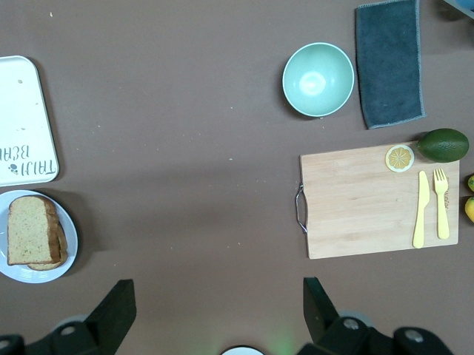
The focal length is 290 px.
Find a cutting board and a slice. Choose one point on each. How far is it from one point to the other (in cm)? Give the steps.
Cutting board: at (361, 203), depth ≈ 61.9 cm
Slice: at (33, 221), depth ≈ 58.1 cm
Offset across the image ≈ 68.6 cm
Depth offset = 61.9 - 58.1 = 3.8 cm
Total distance = √(offset across the image² + depth offset²) = √(68.6² + 3.8²) = 68.7 cm
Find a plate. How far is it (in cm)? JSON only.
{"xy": [20, 273], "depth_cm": 64.8}
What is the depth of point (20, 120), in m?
0.607
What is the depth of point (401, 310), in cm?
67.2
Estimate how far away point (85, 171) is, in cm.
62.8
